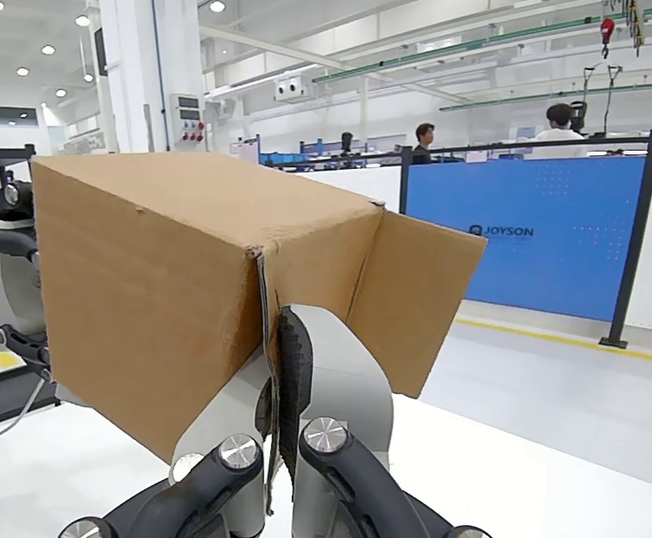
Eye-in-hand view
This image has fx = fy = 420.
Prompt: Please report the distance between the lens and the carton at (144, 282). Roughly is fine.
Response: About 11 cm

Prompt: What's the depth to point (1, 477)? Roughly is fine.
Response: About 38 cm

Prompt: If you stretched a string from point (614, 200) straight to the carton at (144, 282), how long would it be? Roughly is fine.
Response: About 274 cm

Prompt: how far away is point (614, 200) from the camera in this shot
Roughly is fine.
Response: About 235 cm

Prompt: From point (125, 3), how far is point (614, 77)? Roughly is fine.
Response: About 441 cm

